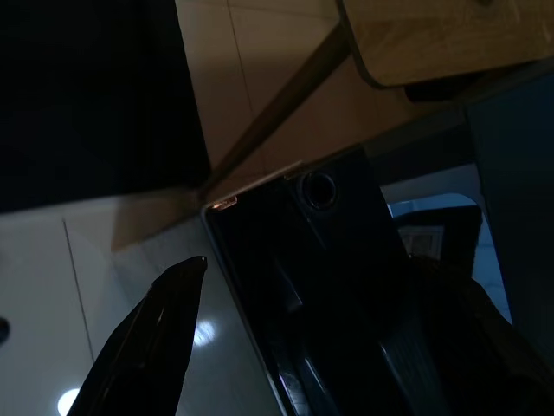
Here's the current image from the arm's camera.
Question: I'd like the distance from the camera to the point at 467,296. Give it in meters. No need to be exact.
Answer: approx. 0.08 m

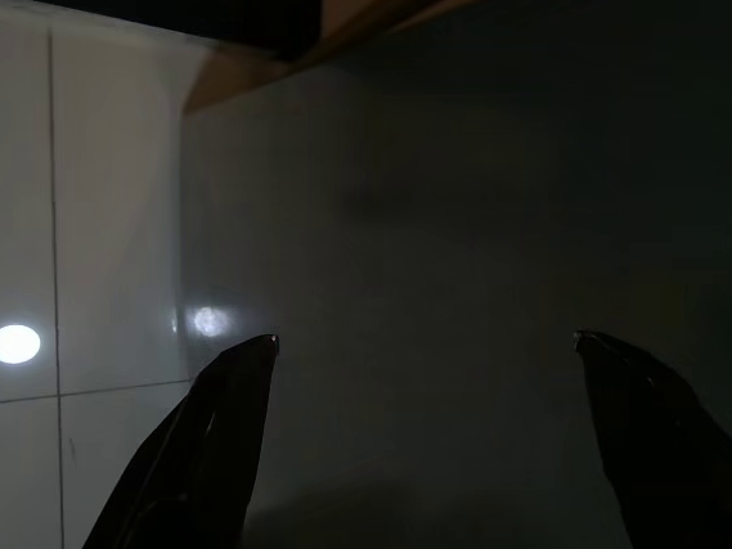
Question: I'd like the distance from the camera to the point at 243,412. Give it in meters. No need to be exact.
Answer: approx. 0.09 m

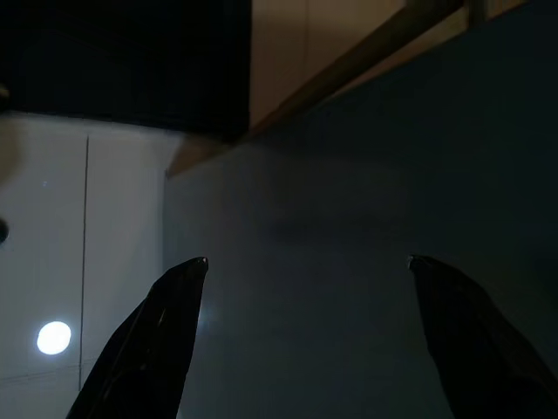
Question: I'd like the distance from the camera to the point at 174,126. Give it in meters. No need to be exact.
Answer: approx. 0.78 m

